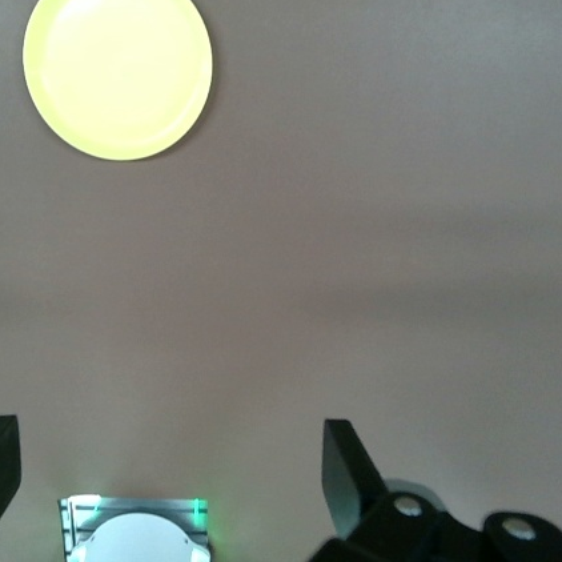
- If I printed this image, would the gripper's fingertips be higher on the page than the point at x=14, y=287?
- No.
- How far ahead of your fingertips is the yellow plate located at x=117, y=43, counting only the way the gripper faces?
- 373 mm in the pointing direction.
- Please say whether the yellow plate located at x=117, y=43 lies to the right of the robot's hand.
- No.
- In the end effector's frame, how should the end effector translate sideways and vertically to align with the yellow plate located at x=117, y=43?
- It's 78 mm to the left and 217 mm up.
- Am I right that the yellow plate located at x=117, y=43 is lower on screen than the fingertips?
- No.
